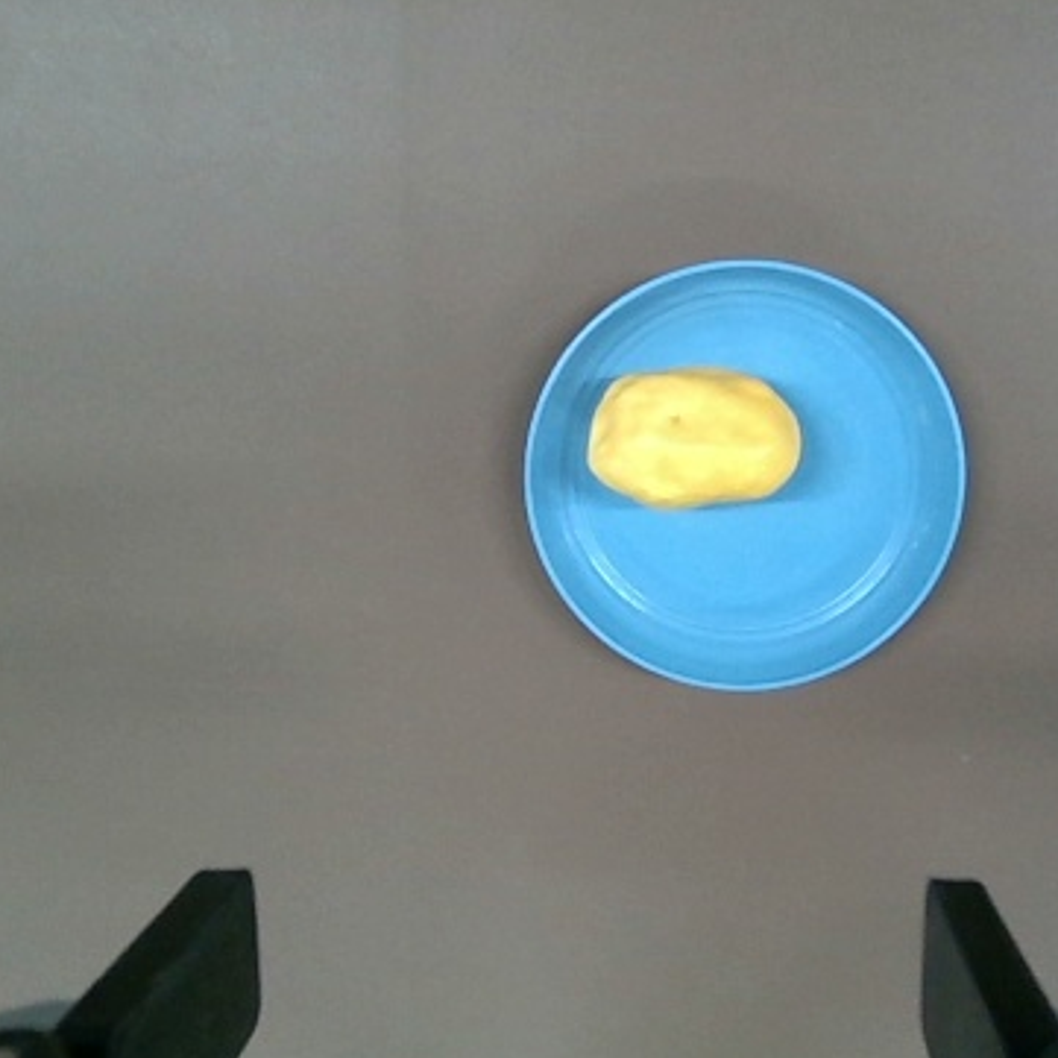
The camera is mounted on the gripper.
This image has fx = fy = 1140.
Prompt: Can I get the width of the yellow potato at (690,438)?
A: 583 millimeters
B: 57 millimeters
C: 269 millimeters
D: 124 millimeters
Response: B

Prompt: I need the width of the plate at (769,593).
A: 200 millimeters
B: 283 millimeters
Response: A

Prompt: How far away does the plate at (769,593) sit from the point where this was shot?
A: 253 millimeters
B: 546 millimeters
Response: B

